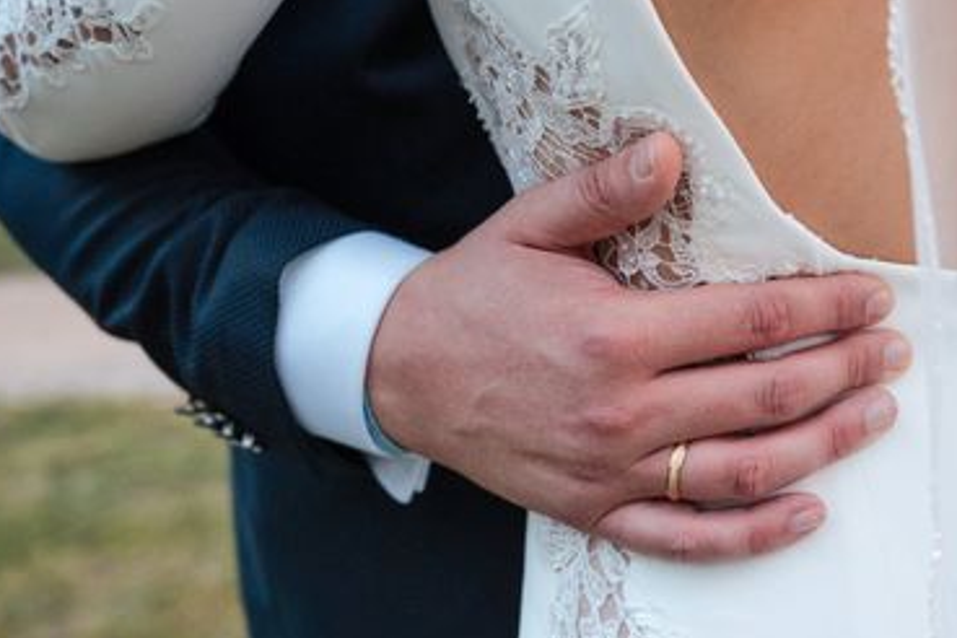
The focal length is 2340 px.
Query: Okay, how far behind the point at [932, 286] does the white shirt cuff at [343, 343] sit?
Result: It's 11.8 centimetres farther away.
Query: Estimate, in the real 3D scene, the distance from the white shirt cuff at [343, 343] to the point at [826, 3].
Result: About 23.5 centimetres.
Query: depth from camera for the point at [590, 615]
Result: I'd estimate 73.4 centimetres.
